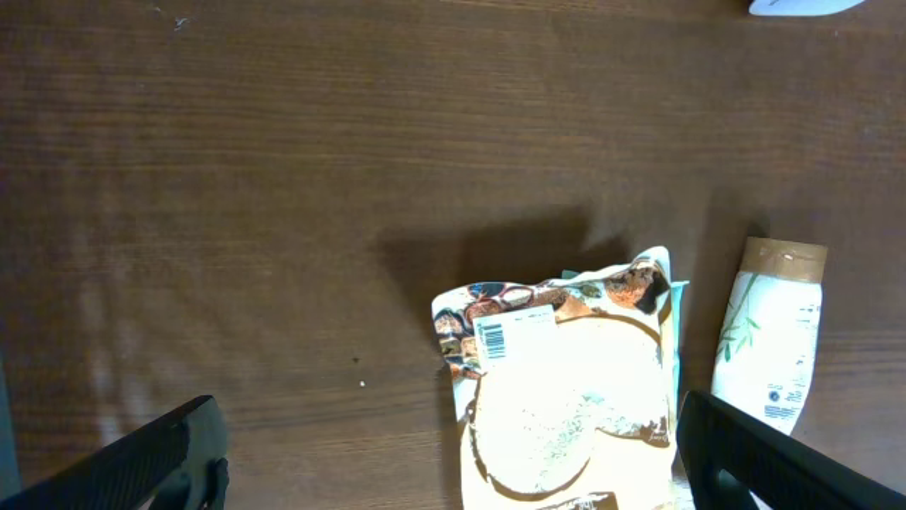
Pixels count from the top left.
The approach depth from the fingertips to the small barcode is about 6 inches.
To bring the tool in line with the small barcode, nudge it right.
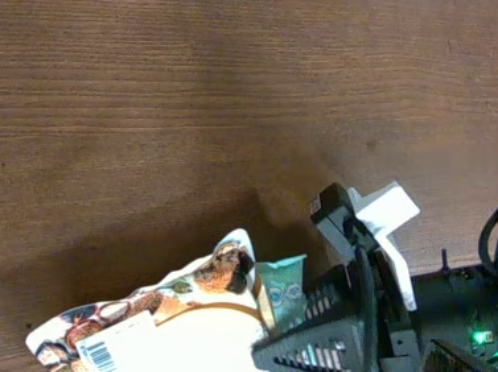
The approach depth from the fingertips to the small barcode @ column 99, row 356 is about 5 inches.
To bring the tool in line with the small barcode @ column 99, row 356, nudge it left.
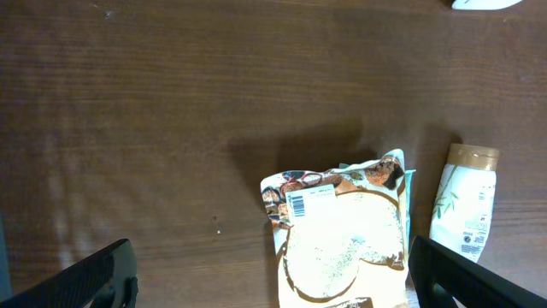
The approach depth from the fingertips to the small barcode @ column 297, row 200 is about 6 inches.
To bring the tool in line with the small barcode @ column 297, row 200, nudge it right.
